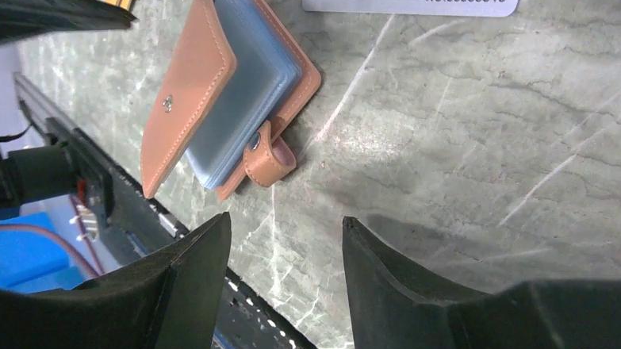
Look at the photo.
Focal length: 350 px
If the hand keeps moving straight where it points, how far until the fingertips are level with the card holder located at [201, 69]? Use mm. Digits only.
47
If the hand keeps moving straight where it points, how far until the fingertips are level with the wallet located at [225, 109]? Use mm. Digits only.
61
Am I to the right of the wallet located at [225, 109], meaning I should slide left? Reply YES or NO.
YES
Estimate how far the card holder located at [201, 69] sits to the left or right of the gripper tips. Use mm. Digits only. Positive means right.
-35
